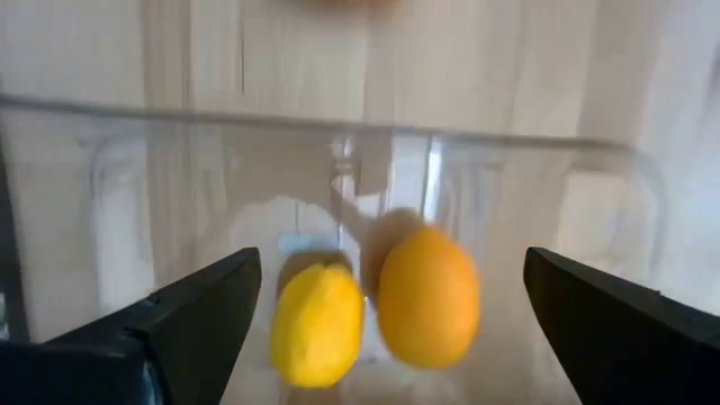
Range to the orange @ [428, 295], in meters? 0.185 meters
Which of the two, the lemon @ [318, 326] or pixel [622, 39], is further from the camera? Pixel [622, 39]
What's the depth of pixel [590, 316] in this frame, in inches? 3.2 inches
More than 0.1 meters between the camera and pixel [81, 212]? Yes
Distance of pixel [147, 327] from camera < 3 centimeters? No
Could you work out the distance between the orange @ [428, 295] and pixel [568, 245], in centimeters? 13.4 centimeters
